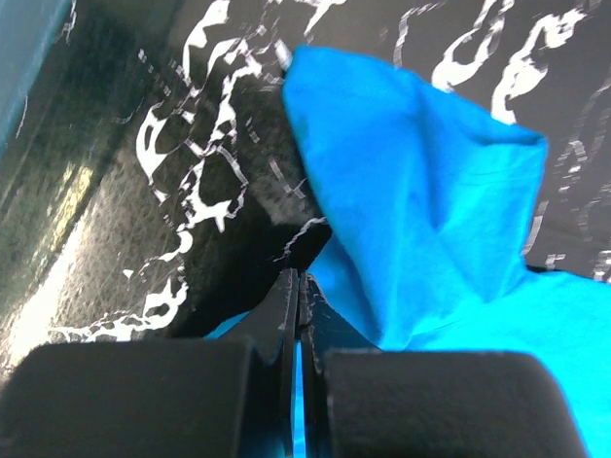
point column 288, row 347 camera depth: 7 centimetres
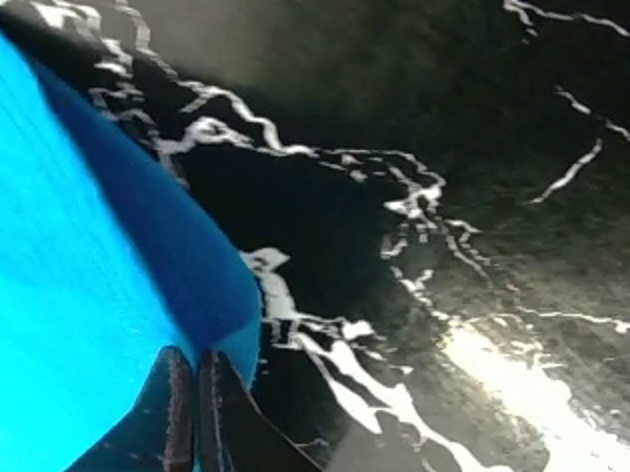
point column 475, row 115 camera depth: 14 centimetres
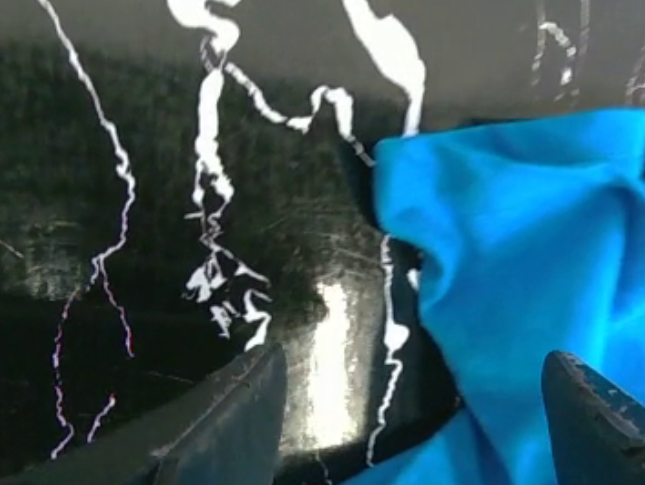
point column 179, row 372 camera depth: 15 centimetres
